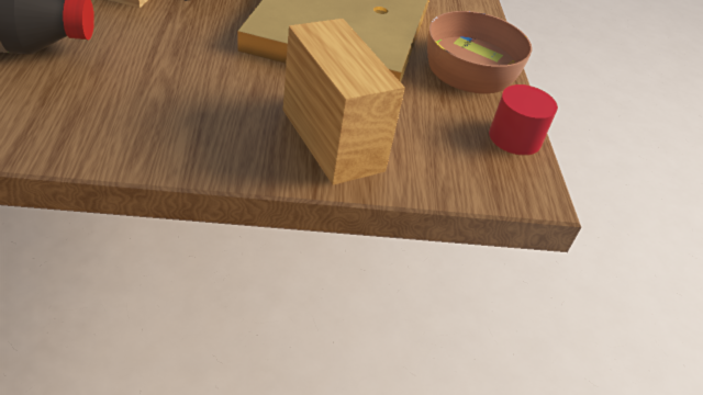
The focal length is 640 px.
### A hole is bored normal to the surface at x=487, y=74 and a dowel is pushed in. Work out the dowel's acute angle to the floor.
Roughly 6°

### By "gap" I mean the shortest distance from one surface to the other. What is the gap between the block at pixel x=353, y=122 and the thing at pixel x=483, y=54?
Roughly 9.4 cm

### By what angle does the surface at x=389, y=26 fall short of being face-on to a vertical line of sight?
Roughly 0°

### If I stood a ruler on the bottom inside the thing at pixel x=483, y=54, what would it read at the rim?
Roughly 2.3 cm

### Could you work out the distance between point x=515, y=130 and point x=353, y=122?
Roughly 13.5 cm

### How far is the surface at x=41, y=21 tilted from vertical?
Roughly 15°

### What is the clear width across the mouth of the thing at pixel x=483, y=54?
Roughly 8.3 cm

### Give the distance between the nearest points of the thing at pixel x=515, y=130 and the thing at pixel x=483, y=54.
Roughly 3.0 cm

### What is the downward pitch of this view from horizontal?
Roughly 44°

